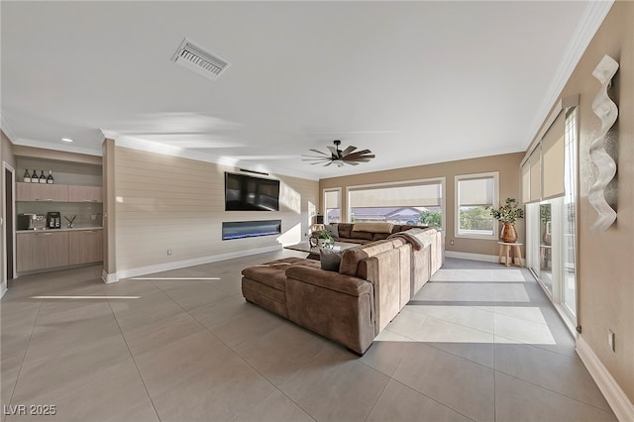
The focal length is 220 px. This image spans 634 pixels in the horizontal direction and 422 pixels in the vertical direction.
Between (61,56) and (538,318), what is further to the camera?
(538,318)

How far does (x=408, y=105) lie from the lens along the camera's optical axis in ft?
9.82

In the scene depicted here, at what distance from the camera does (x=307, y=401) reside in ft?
4.81

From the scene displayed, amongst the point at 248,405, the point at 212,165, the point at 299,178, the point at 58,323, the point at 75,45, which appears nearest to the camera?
the point at 248,405

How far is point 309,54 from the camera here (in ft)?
6.64

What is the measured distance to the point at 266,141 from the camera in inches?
178

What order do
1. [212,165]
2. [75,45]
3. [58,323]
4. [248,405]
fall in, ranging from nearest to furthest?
1. [248,405]
2. [75,45]
3. [58,323]
4. [212,165]

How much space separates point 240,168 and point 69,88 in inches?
144

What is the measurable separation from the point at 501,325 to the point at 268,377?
2.42m

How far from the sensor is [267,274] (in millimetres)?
2736

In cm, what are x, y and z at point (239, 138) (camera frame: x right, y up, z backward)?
(-148, 139, -428)

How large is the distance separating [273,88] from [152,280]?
3859 mm

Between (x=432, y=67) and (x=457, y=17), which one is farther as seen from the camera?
(x=432, y=67)

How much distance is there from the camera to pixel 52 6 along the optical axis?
1526 millimetres

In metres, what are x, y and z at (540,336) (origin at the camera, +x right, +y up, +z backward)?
(2.16, -1.21, -2.17)

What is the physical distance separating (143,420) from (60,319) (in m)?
2.28

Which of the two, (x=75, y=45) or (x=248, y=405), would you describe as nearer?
(x=248, y=405)

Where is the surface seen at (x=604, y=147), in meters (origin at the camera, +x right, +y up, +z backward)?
(1.91, 0.42, -1.49)

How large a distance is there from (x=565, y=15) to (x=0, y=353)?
17.5 feet

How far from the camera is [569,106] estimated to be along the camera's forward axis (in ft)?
6.61

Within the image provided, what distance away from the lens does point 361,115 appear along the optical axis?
330 centimetres

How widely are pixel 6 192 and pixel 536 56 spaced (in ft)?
25.7

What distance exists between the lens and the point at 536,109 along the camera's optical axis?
10.3ft
